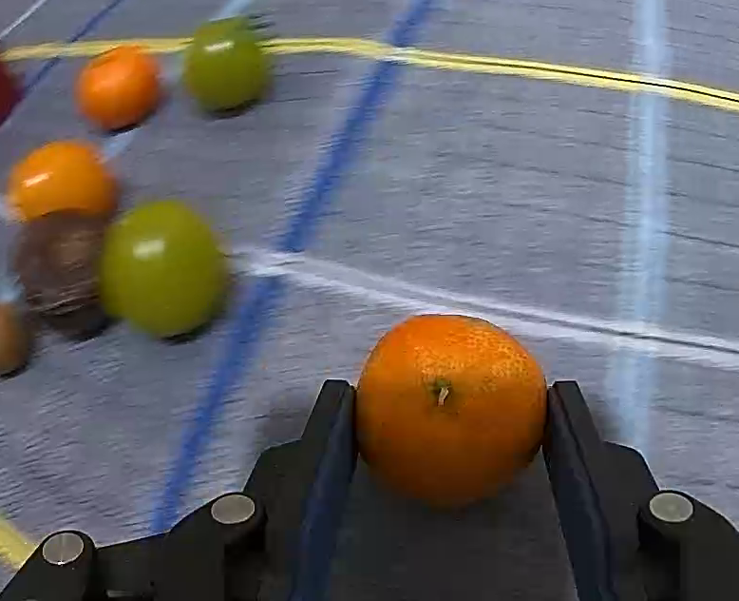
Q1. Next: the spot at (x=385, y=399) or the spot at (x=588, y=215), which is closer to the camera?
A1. The spot at (x=385, y=399)

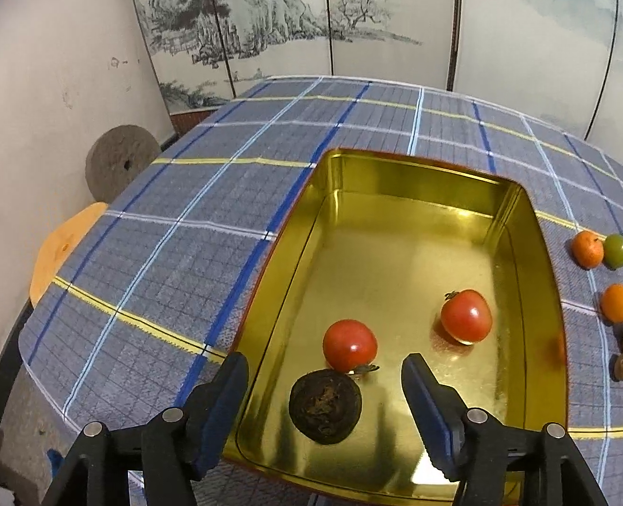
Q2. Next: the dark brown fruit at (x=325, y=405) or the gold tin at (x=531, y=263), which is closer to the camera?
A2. The dark brown fruit

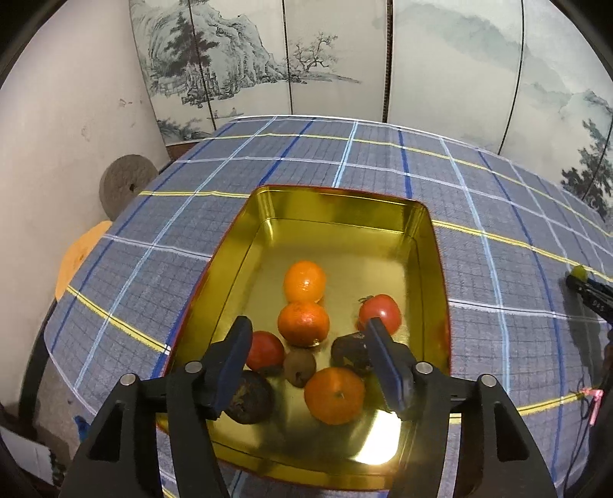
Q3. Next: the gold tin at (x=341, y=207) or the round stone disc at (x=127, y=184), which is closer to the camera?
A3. The gold tin

